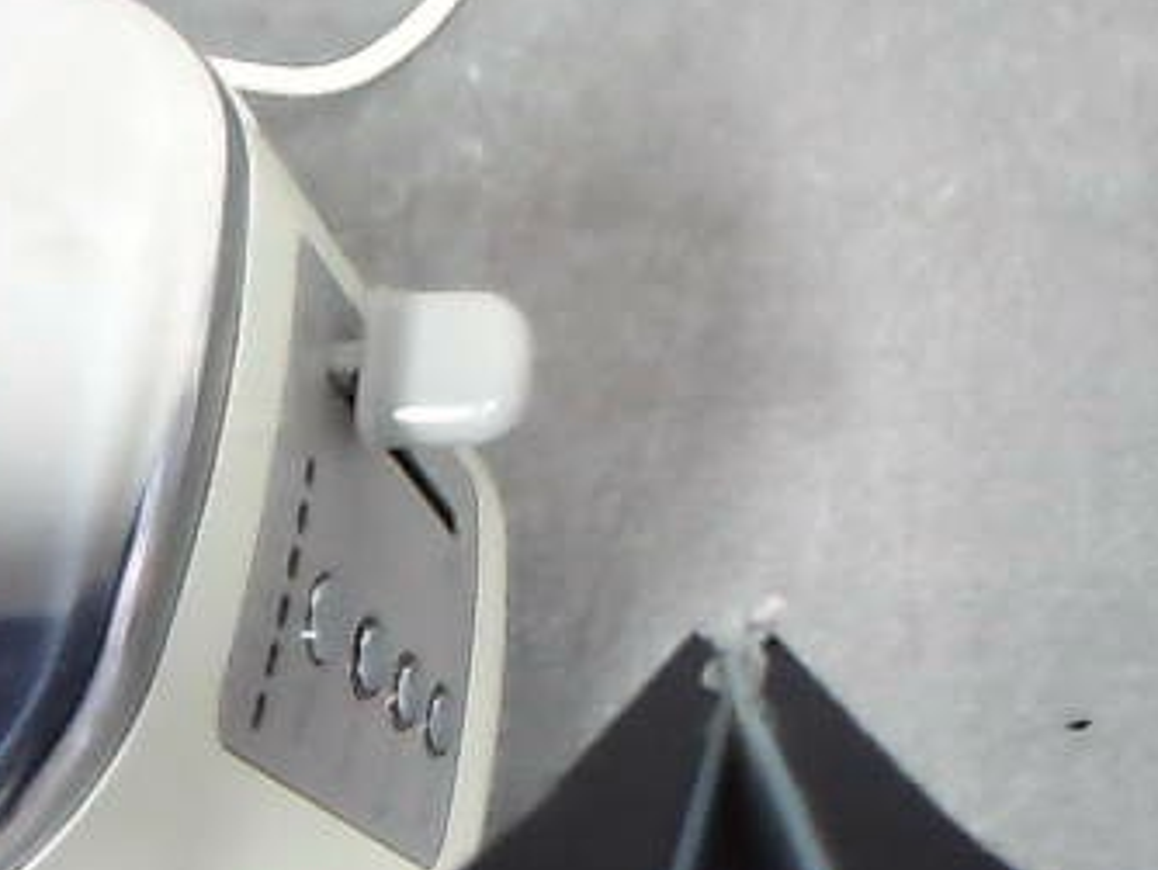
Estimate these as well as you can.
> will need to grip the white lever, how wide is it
Roughly 1.1 in.
